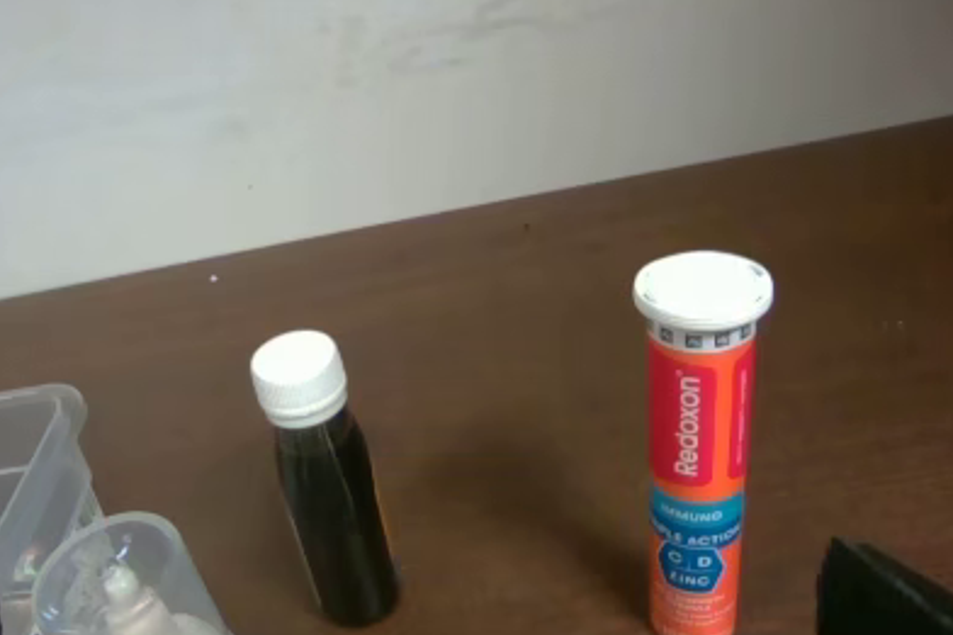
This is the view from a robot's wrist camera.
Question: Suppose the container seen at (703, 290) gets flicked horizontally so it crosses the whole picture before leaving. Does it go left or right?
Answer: Left.

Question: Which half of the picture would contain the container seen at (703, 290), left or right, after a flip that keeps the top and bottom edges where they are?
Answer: Left.

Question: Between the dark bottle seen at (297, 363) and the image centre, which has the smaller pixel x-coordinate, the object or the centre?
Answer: The object.

